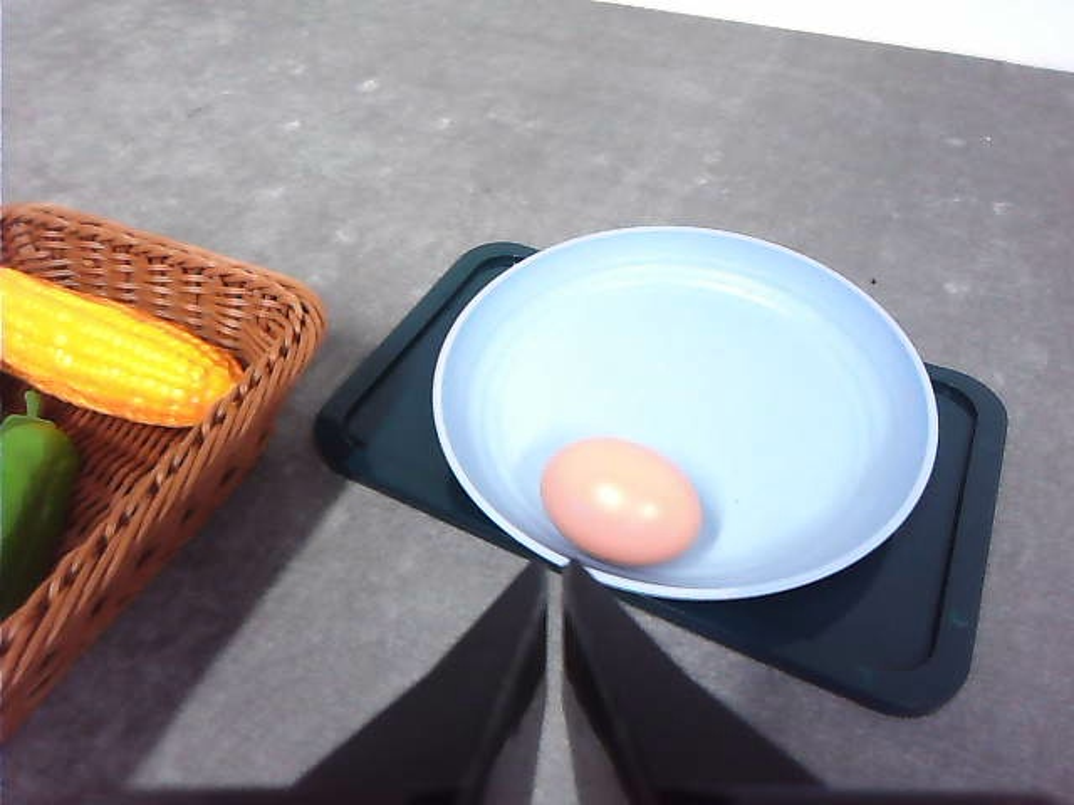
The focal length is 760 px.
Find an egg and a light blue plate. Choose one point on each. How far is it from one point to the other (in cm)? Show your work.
Egg: pixel (616, 498), depth: about 25.5 cm
Light blue plate: pixel (710, 347), depth: about 34.7 cm
Offset across the image: about 7.7 cm
Depth offset = 34.7 - 25.5 = 9.2 cm
Total distance = sqrt(offset across the image^2 + depth offset^2) = sqrt(7.7^2 + 9.2^2) = 12.0 cm
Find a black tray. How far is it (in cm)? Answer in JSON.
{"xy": [881, 633], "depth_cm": 26.2}
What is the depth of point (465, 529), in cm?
29.7
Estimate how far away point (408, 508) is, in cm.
30.6
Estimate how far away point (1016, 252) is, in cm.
40.6
